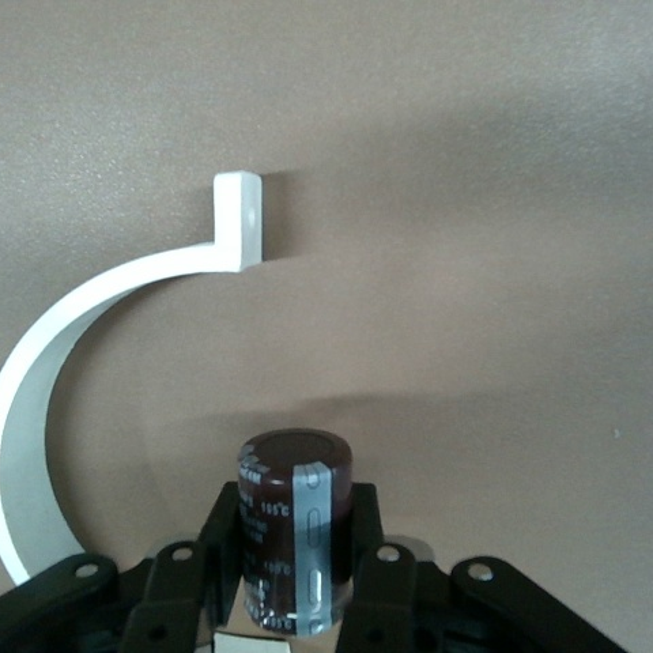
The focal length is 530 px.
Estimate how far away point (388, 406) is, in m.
0.172
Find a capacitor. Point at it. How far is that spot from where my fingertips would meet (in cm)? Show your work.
Where the fingertips would meet: pixel (297, 531), depth ≈ 16.4 cm
Capacitor: pixel (294, 470), depth ≈ 12.5 cm
Forward = object depth − fingertip depth = 12.5 − 16.4 = -3.9 cm
Right of the fingertips ≈ 0.2 cm
Down from the fingertips ≈ -3.0 cm
Straight-line distance = √(forward² + right² + down²) = √((-3.9)² + 0.2² + (-3.0)²) = 4.9 cm
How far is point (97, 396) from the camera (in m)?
0.176
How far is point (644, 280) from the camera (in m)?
0.156
